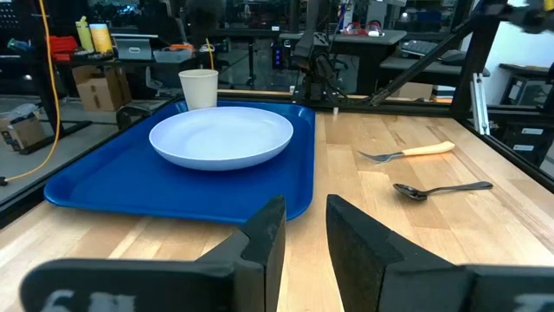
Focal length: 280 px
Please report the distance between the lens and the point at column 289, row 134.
Around 482 millimeters.

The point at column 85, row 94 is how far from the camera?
Around 3210 millimeters.

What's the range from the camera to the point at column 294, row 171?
Around 450 millimeters.

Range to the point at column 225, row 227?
Around 331 millimeters.

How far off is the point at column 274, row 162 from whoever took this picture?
Around 475 millimeters.

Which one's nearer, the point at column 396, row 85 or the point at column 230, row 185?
The point at column 230, row 185.

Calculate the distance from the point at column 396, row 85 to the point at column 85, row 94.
Around 3600 millimeters.

